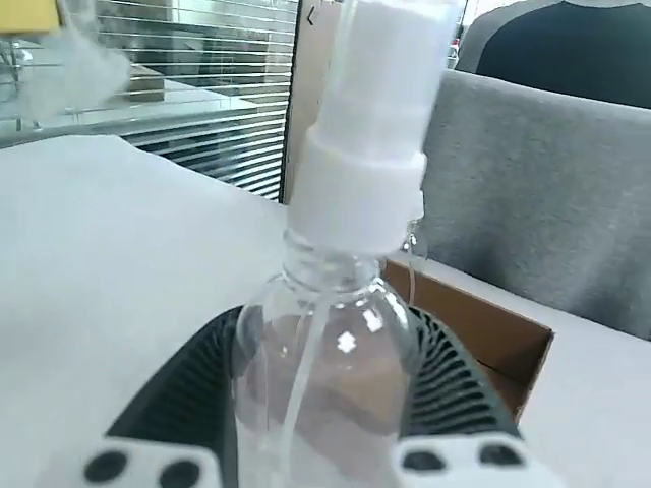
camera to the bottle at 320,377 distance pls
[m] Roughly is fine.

The bottle at 320,377 sits about 0.10 m away.

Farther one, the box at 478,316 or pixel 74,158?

I think pixel 74,158.

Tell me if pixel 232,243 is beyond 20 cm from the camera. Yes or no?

Yes.

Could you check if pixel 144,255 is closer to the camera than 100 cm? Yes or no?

Yes.

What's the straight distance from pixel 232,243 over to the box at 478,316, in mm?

About 266 mm, straight-line.

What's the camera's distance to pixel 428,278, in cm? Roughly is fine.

Close to 36 cm.

